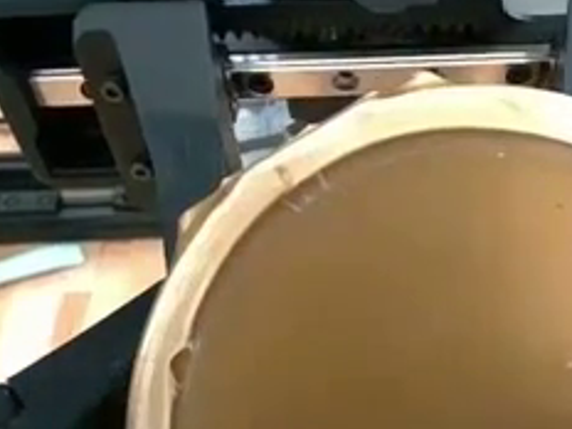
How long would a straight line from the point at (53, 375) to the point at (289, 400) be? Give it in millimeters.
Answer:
about 23 mm
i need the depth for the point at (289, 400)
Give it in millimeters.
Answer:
about 72 mm
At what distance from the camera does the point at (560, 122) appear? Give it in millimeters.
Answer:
about 68 mm
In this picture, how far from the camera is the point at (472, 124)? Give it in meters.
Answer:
about 0.07 m
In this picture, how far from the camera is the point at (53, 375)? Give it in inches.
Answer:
about 3 in
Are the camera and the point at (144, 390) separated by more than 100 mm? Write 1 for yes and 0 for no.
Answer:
0
